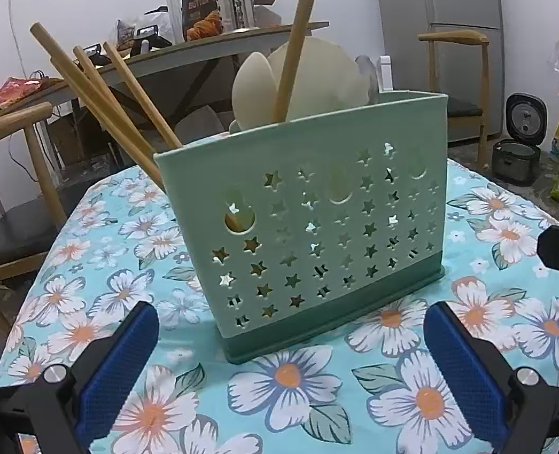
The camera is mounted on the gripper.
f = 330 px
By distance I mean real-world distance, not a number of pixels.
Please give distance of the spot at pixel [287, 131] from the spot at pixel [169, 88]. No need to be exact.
1.69 m.
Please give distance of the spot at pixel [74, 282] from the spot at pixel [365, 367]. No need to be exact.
0.29 m.
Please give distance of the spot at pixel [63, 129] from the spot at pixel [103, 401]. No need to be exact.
1.72 m.
